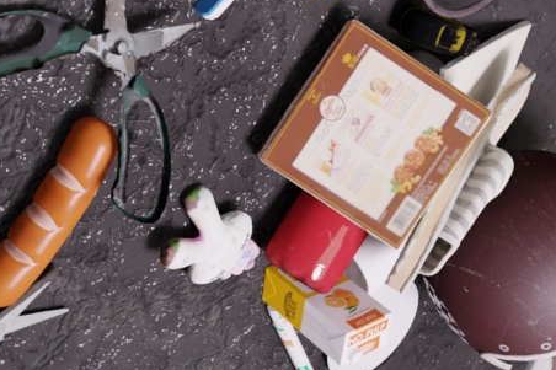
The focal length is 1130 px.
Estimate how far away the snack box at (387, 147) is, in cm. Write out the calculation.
Edges: (303, 85), (445, 179)
True span: about 14.6 cm
Span in pixels = sqrt((445 - 303)^2 + (179 - 85)^2) = 170 px
Depth = focal length * true span / span in pixels = 1130 * 14.6 / 170 = 97.0 cm
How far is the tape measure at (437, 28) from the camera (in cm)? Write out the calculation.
Edges: (398, 19), (472, 48)
True span: about 7.1 cm
Span in pixels = sqrt((472 - 398)^2 + (48 - 19)^2) = 79 px
Depth = focal length * true span / span in pixels = 1130 * 7.1 / 79 = 101.6 cm
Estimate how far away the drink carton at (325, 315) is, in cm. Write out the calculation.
Edges: (269, 265), (369, 355)
True span: about 12.8 cm
Span in pixels = sqrt((369 - 269)^2 + (355 - 265)^2) = 135 px
Depth = focal length * true span / span in pixels = 1130 * 12.8 / 135 = 107.1 cm
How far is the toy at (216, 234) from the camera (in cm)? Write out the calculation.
Edges: (184, 209), (260, 250)
True span: about 7.5 cm
Span in pixels = sqrt((260 - 184)^2 + (250 - 209)^2) = 86 px
Depth = focal length * true span / span in pixels = 1130 * 7.5 / 86 = 98.5 cm
